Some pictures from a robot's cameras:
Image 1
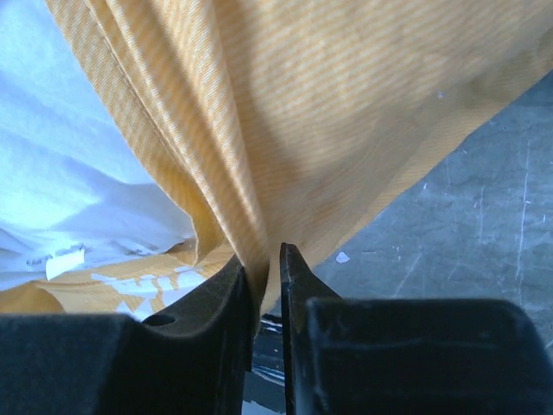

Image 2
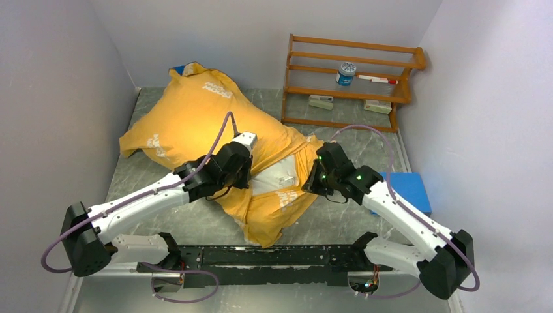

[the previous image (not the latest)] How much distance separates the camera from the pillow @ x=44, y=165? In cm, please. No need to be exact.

14 cm

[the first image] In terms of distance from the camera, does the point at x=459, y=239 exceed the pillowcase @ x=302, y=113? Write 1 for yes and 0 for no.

1

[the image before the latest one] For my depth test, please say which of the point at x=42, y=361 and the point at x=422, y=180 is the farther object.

the point at x=422, y=180

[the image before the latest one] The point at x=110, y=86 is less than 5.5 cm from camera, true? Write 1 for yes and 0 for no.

0

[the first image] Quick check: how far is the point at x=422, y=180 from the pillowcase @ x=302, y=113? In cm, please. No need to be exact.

16 cm

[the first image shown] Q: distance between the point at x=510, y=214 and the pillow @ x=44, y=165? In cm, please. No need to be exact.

24 cm

